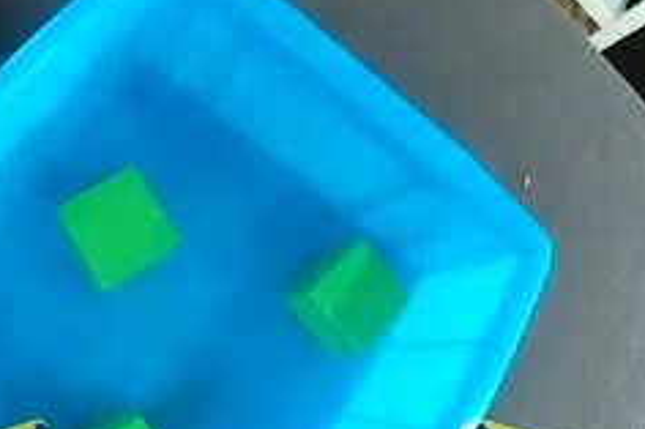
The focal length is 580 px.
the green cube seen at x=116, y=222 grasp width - 1 inch
